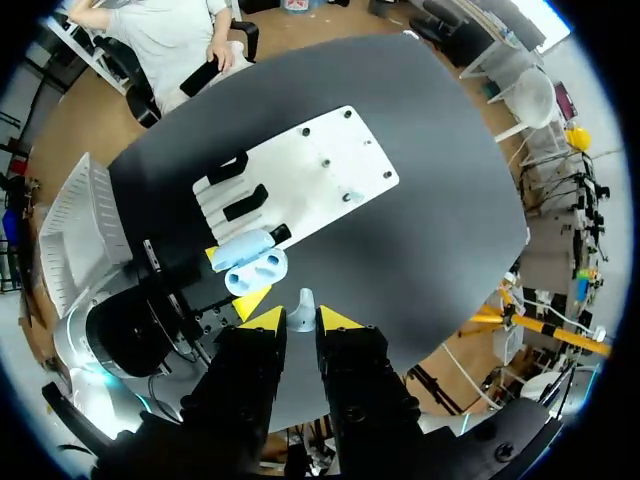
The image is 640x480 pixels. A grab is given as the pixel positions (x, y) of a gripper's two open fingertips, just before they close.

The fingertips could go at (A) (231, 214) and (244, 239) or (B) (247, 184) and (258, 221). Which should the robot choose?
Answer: B

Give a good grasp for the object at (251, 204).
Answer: [[241, 193], [255, 218]]

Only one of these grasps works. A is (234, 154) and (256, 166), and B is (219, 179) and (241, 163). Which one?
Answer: A

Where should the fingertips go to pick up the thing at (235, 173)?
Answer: [[225, 161], [236, 182]]

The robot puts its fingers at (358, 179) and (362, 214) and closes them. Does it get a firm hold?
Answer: Yes

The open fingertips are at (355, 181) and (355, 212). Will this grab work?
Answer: Yes

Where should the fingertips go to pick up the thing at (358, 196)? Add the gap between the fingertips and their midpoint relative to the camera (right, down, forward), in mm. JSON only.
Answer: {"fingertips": [[354, 177], [355, 216]], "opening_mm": 60, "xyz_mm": [70, -55, 308]}

